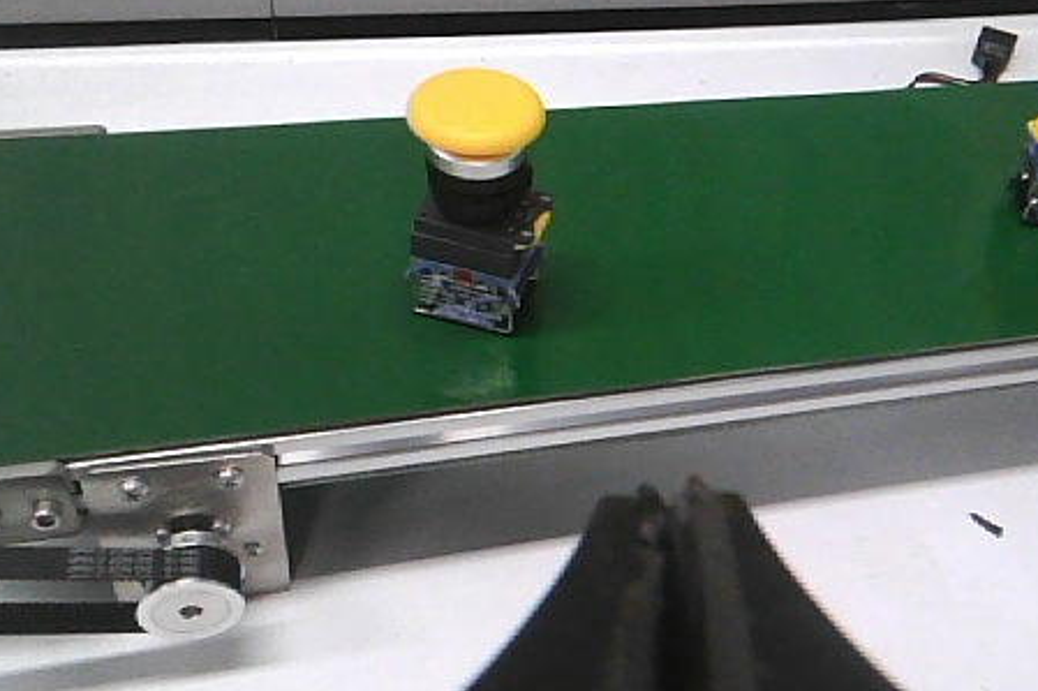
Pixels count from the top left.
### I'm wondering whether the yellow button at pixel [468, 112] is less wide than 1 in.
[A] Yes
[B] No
B

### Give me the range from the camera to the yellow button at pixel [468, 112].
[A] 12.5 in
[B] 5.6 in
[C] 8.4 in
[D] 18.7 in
A

